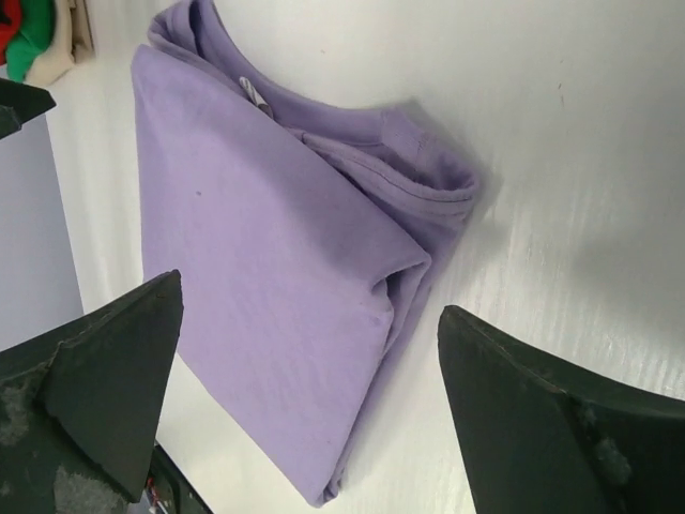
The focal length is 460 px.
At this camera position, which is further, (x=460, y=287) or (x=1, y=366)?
(x=460, y=287)

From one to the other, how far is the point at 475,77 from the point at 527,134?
1.13 inches

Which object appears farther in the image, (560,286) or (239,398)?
(239,398)

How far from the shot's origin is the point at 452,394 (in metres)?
0.134

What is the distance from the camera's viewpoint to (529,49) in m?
0.154

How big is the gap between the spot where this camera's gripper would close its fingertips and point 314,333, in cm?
8.5

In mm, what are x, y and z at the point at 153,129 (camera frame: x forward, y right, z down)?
(280, -118, -80)

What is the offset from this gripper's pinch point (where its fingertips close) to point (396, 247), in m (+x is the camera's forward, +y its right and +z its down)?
(0.025, 0.032, -0.021)

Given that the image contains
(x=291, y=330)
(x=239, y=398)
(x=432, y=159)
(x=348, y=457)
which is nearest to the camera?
(x=432, y=159)

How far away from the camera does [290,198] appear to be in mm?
200

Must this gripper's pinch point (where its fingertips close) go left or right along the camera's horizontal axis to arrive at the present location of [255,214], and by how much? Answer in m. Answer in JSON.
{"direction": "left", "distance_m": 0.031}

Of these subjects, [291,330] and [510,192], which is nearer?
[510,192]

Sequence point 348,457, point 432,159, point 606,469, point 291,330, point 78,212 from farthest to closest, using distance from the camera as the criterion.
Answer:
point 78,212
point 348,457
point 291,330
point 432,159
point 606,469

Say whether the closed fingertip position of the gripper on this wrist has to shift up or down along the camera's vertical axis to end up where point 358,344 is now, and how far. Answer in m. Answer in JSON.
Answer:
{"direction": "down", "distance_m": 0.022}

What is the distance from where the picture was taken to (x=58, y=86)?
21.87 inches

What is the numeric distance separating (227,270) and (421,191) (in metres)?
0.140

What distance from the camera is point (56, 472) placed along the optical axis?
7.6 centimetres

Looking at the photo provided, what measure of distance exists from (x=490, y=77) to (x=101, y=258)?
562mm

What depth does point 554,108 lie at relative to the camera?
153 mm

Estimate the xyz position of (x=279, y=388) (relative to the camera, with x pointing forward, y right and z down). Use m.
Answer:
(0.271, -0.037, 0.077)

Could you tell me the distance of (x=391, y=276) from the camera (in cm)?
18.2

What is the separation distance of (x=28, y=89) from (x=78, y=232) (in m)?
0.382

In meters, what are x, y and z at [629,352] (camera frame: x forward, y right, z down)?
(0.153, 0.092, 0.031)

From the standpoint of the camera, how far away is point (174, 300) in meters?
0.143

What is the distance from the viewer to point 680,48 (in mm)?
127

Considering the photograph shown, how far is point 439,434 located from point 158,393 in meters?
0.143

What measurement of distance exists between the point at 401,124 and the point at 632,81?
0.081m
